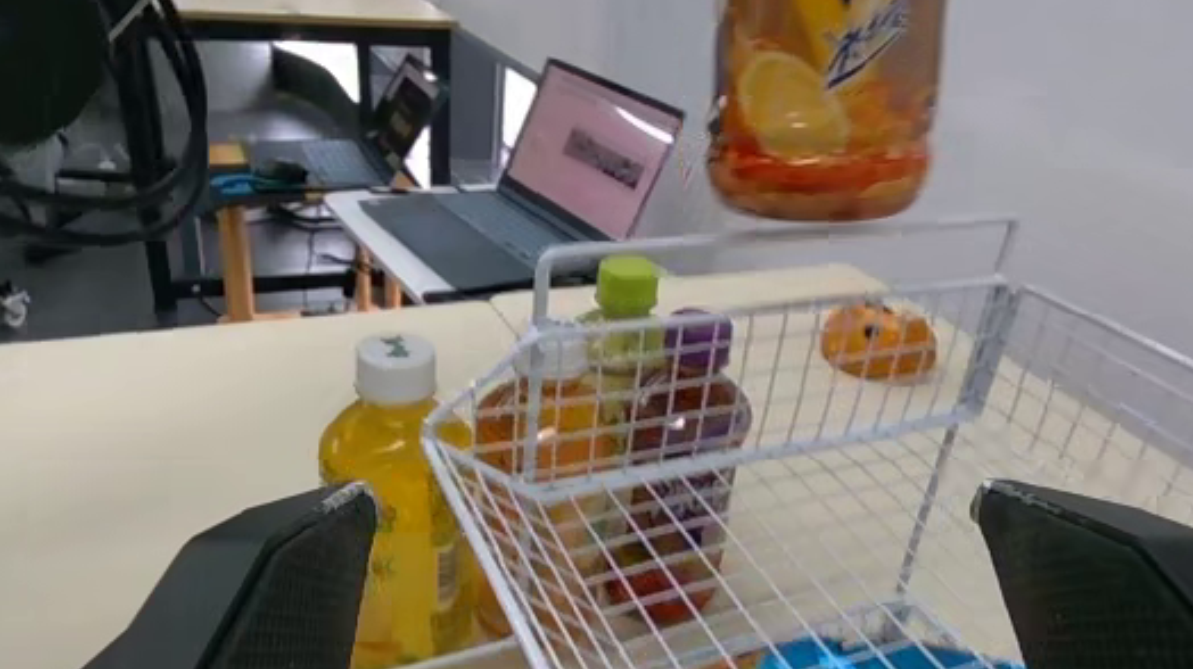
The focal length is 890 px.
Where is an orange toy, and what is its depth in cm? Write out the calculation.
Pixel: (875, 331)
Opposite edges: (823, 341), (934, 341)
Apparent size = 934 - 823 = 111 px
Real size: about 8.3 cm
Depth = focal length * real size / apparent size = 890 * 8.3 / 111 = 66.5 cm
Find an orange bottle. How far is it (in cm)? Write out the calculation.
Pixel: (829, 46)
Opposite edges: (720, 37), (938, 53)
Apparent size = sqrt((938 - 720)^2 + (53 - 37)^2) = 219 px
Real size: about 5.4 cm
Depth = focal length * real size / apparent size = 890 * 5.4 / 219 = 21.9 cm
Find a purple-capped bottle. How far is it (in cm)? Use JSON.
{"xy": [693, 410], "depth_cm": 37.3}
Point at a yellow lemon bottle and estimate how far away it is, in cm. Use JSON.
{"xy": [415, 617], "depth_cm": 36.3}
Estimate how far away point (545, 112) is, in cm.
126.4
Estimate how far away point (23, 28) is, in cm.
23.5
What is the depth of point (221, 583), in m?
0.070
